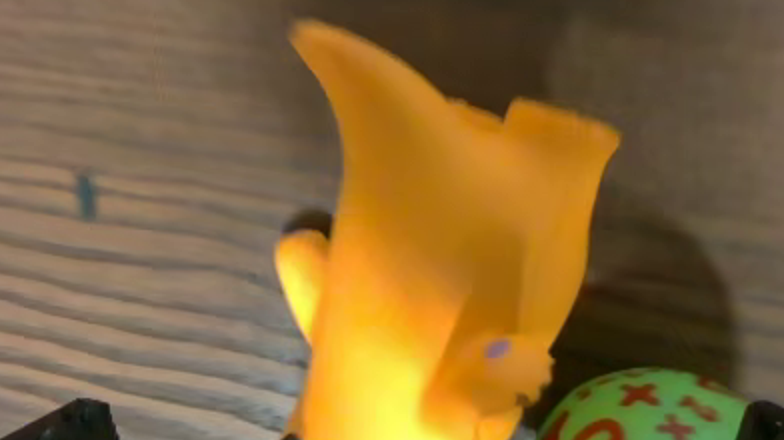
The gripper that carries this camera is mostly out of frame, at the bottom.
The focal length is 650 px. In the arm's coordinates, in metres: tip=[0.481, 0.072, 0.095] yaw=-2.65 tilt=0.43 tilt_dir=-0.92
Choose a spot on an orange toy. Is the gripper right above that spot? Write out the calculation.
Orange toy: at (433, 295)
Where the gripper would land: (424, 359)
Offset right in the image ~ 0.002 m
Offset up in the image ~ 0.014 m
Image right, in the arm's axes = (cos(yaw), sin(yaw)) = (cos(-2.65), sin(-2.65)) = (-0.882, -0.472)
Image up, in the arm's axes = (-sin(yaw), cos(yaw)) = (0.472, -0.882)
Move = offset right * image right + offset up * image up = 0.002 * (-0.882, -0.472) + 0.014 * (0.472, -0.882) = (0.005, -0.013) m
New position = tip + move = (0.481, 0.072) + (0.005, -0.013) = (0.486, 0.059) m
Length of the move = sqrt(0.005**2 + (-0.013)**2) = 0.014 m
Lined up (within 0.02 m)? 0.014 < 0.02, so yes
